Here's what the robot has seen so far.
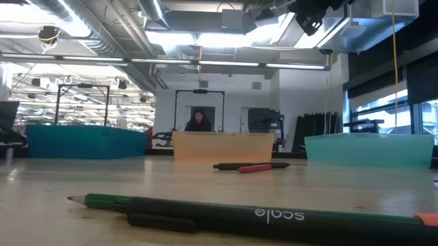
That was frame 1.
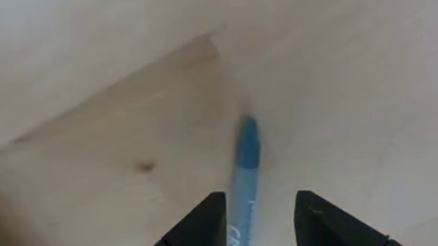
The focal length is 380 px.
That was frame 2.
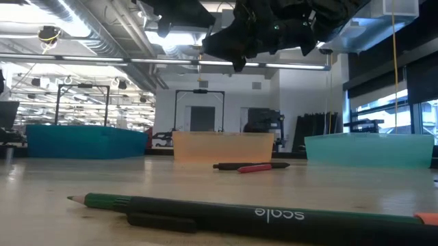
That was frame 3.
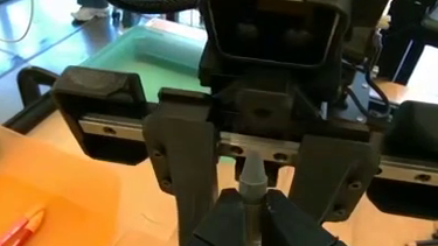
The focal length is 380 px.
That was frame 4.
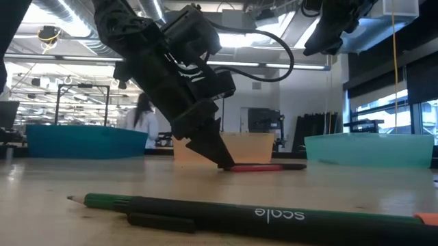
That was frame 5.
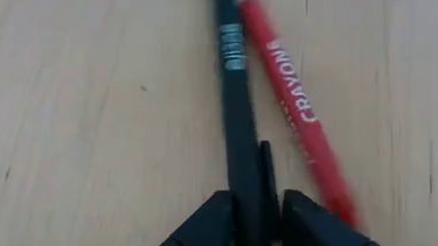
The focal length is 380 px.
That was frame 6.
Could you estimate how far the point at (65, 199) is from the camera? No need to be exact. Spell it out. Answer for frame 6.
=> eleven centimetres
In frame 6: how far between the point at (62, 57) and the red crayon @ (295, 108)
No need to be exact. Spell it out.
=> eight centimetres
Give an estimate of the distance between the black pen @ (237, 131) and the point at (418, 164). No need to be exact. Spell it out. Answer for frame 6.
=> five centimetres
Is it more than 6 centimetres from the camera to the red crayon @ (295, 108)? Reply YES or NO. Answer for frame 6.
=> YES
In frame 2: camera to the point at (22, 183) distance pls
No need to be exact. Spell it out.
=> thirteen centimetres
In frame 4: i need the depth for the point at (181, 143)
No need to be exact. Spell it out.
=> fifteen centimetres
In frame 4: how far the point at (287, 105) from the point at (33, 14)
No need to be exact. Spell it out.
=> three hundred twenty centimetres
